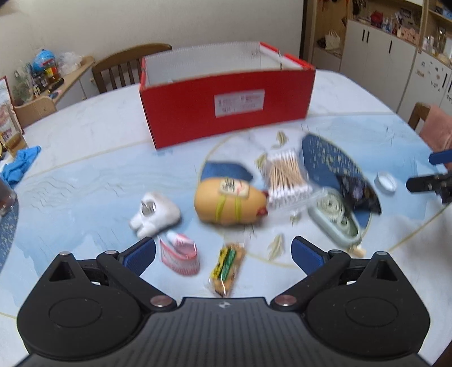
- For the log: distance between the pink-and-white tube located at <181, 254> and the wooden chair located at <130, 66>? Answer in a sentence.
- The wooden chair located at <130, 66> lies at a distance from the pink-and-white tube located at <181, 254> of about 46.0 inches.
- Please compute the straight-line distance between the white toy located at <154, 213> and the green case located at <336, 216>. Answer in a sentence.
- A string stretched from the white toy located at <154, 213> to the green case located at <336, 216> would measure 8.1 inches.
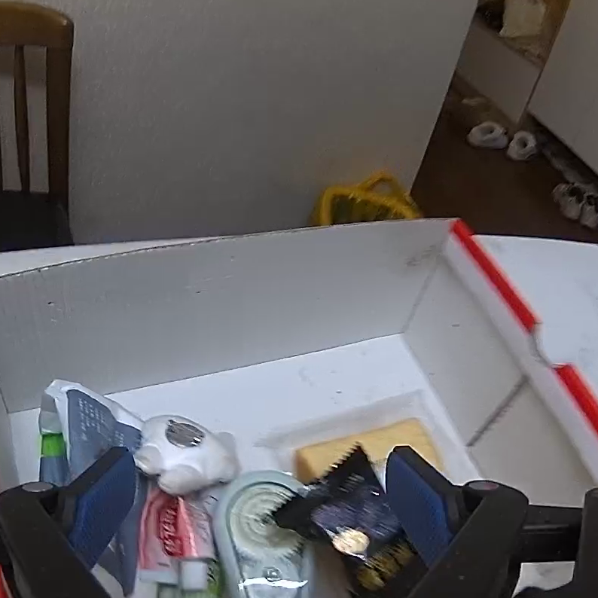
- For the log: distance between the blue-grey pouch located at <91, 416> and the white figurine located at <185, 454>? Answer in a sentence.
- The white figurine located at <185, 454> lies at a distance from the blue-grey pouch located at <91, 416> of about 1.9 inches.
- Please compute the straight-line distance between the round tape dispenser located at <260, 514> and the tube located at <170, 522>. Answer in a sentence.
- A string stretched from the round tape dispenser located at <260, 514> to the tube located at <170, 522> would measure 1.7 inches.
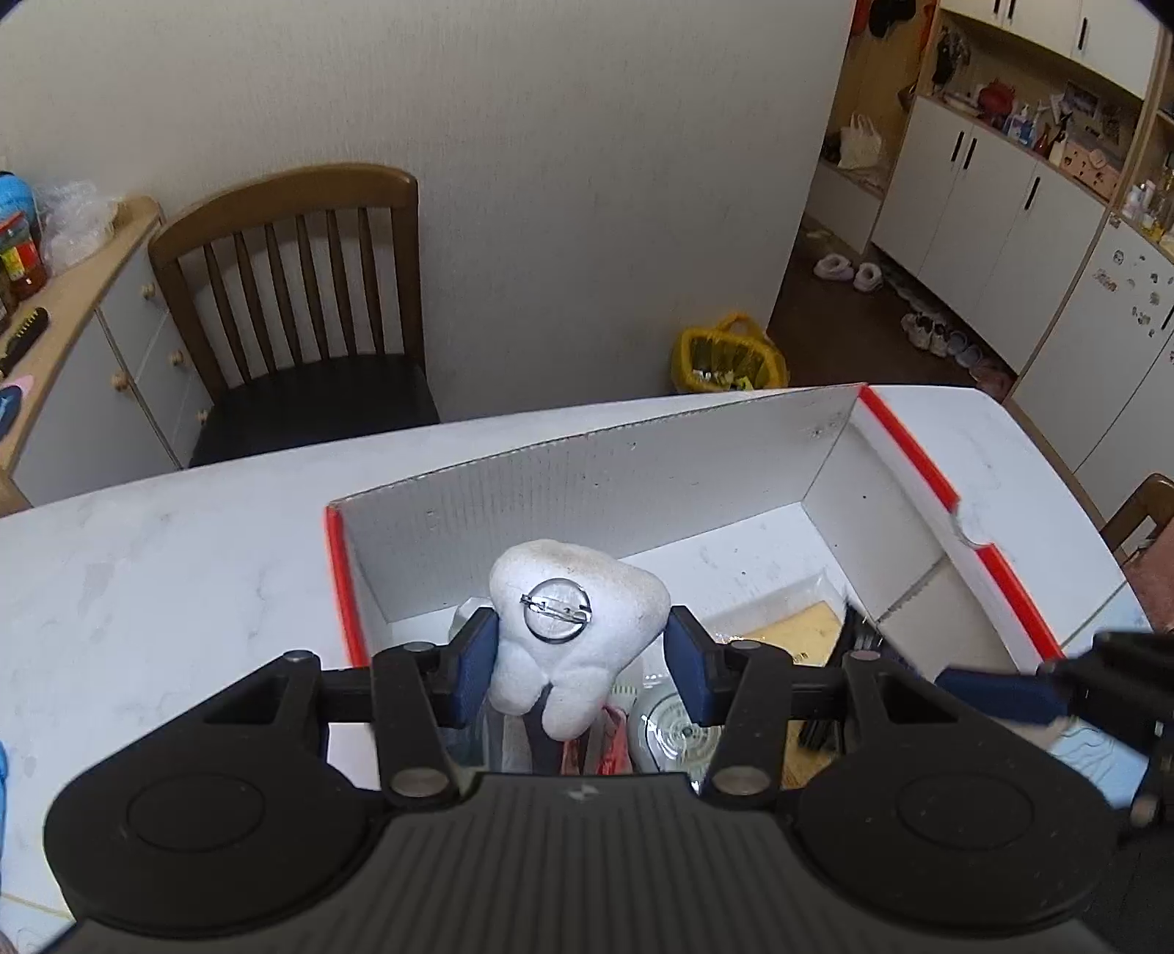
- For the log: distance between the white desk located at <183, 558> and the wooden chair located at <293, 293>? Answer in a sentence.
- The wooden chair located at <293, 293> lies at a distance from the white desk located at <183, 558> of about 27.6 inches.
- Please compute the straight-line distance between the white tooth-shaped plush located at <576, 631> and the open cardboard box located at <587, 470>. Answer in a sentence.
- A string stretched from the white tooth-shaped plush located at <576, 631> to the open cardboard box located at <587, 470> would measure 4.6 inches.
